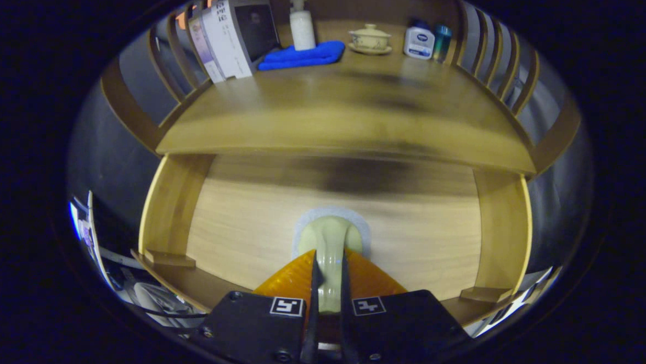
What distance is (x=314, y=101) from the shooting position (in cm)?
17.3

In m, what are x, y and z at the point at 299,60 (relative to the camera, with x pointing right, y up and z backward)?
(-0.044, 0.234, -0.228)

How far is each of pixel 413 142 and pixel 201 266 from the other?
32.0cm

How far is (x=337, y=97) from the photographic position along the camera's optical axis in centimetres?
17.4

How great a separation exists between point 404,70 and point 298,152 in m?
0.24

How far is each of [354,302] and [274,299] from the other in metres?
0.04

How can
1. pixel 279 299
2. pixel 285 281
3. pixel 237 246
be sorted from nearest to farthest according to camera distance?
1. pixel 279 299
2. pixel 285 281
3. pixel 237 246

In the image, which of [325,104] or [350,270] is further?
[325,104]

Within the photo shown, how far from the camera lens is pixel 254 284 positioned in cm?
17.0

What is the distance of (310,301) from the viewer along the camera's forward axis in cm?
7.2

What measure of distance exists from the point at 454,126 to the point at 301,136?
0.16m

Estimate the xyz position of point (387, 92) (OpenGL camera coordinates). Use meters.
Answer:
(0.076, 0.124, -0.175)

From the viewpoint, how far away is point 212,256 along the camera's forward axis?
0.19m

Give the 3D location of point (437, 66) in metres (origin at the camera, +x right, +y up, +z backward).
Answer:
(0.239, 0.283, -0.230)

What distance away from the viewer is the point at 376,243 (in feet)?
0.61

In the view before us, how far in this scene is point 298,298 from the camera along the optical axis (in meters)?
0.07

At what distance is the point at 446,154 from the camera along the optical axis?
0.13 meters

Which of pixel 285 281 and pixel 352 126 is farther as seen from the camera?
pixel 352 126

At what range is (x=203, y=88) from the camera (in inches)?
9.39

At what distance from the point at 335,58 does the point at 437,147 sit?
23.8cm

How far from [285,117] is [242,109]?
0.07 metres

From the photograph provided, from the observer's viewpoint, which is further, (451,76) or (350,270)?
(451,76)

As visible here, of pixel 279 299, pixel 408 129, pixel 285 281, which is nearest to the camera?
pixel 279 299
